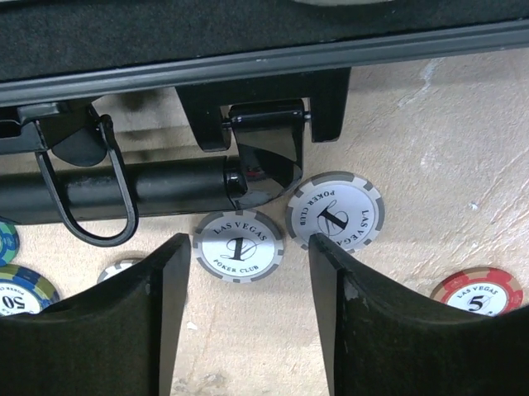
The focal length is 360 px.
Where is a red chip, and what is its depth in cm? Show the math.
Position in the image: (477, 293)
Edges: (441, 281), (522, 297)
Size in the image = √((522 − 441)² + (297 − 281)²) = 83 px
Real size ≈ 3.8 cm
Distance = focal length × real size / size in the image = 360 × 3.8 / 83 = 16.5 cm
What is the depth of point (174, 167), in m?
0.119
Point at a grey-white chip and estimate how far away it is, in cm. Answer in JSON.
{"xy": [238, 245], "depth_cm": 15.9}
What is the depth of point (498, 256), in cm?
15.3
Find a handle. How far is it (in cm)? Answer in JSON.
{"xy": [102, 191], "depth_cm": 12.1}
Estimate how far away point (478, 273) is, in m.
0.155
